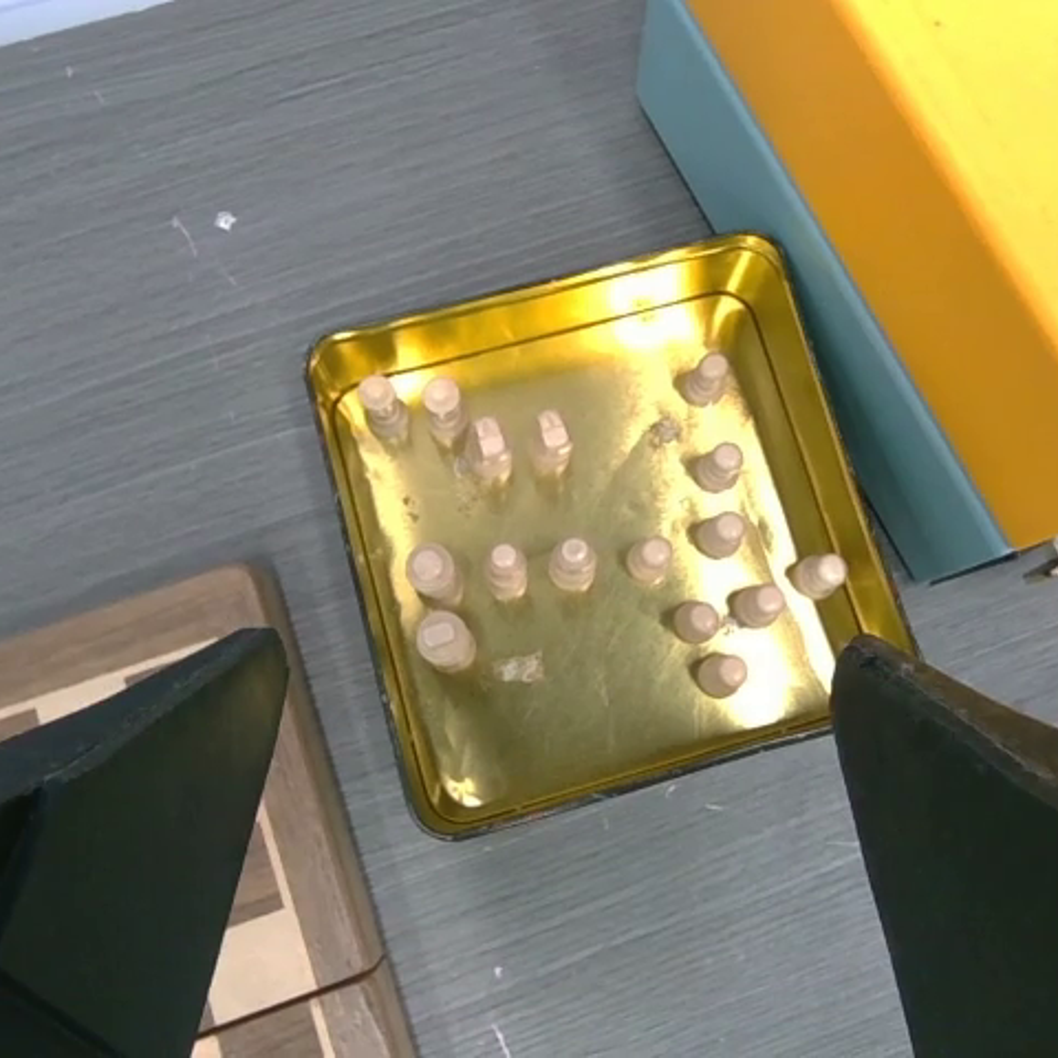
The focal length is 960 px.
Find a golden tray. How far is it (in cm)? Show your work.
Pixel: (576, 717)
Opposite edges: (544, 283), (673, 773)
Apparent span = √((673 − 544)² + (773 − 283)²) = 507 px
Real span ≈ 18.2 cm
Depth = focal length × real span / apparent span = 960 × 18.2 / 507 = 34.5 cm
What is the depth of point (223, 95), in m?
0.39
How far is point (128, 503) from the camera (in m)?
0.36
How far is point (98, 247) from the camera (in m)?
0.38
